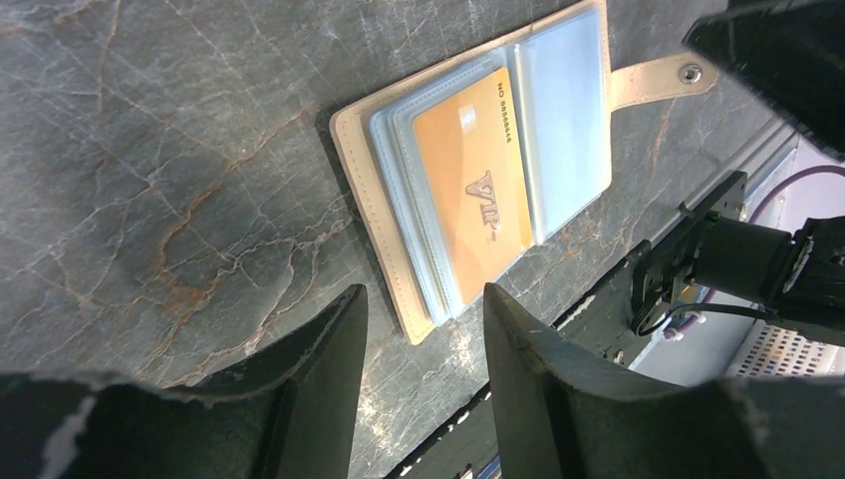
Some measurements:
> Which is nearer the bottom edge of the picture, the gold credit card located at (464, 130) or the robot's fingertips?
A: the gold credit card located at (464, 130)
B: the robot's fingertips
B
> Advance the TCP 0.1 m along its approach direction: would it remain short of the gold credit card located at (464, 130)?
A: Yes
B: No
B
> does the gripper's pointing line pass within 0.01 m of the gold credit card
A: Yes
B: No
B
